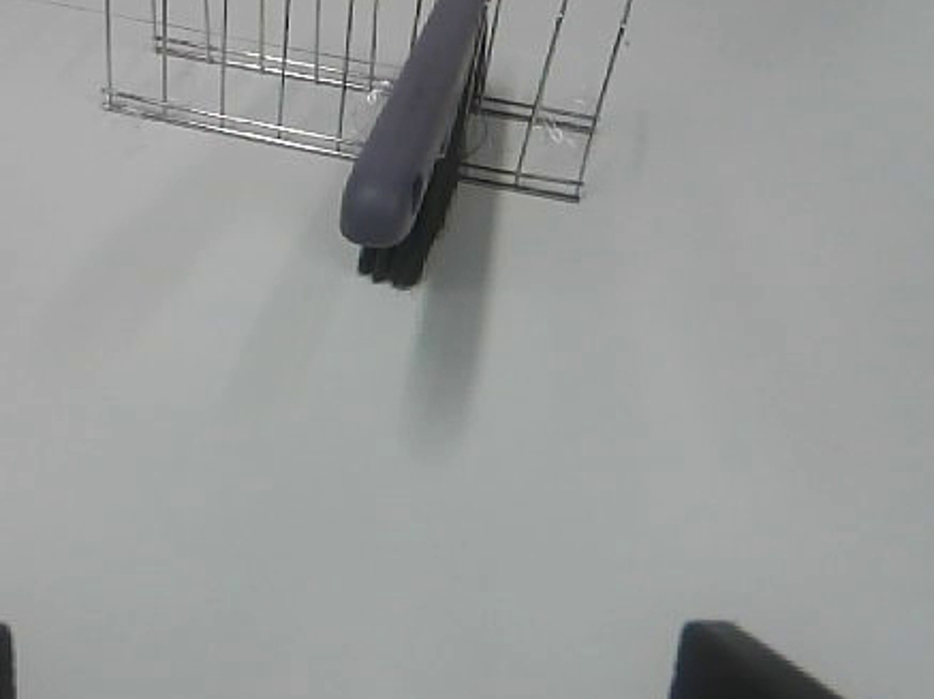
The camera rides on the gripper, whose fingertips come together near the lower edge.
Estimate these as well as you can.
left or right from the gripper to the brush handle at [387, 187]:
right
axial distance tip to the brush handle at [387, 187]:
297 millimeters
